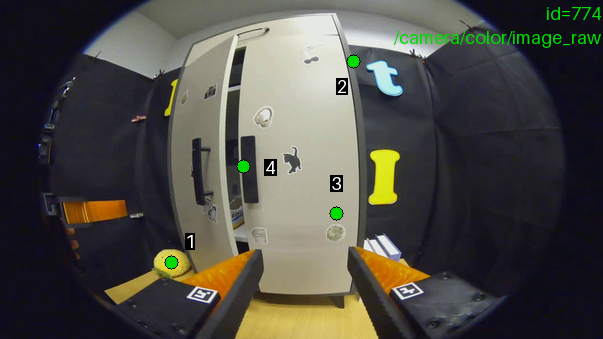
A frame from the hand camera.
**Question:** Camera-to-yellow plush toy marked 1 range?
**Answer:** 500mm

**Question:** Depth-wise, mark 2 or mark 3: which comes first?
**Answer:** Mark 3

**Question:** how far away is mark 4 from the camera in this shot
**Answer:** 328mm

